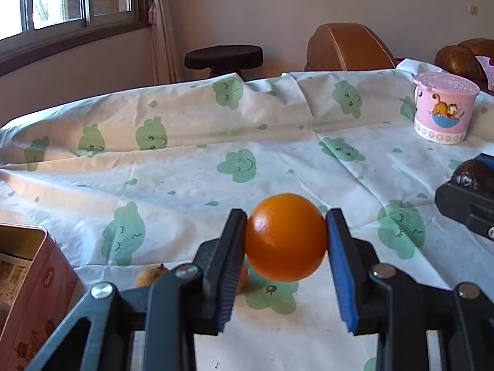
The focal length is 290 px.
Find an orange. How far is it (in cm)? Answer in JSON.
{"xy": [287, 230], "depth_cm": 10.5}
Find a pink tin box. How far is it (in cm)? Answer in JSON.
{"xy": [443, 97], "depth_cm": 34.0}
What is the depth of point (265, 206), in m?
0.115
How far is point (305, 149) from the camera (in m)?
0.351
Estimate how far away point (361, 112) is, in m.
0.420
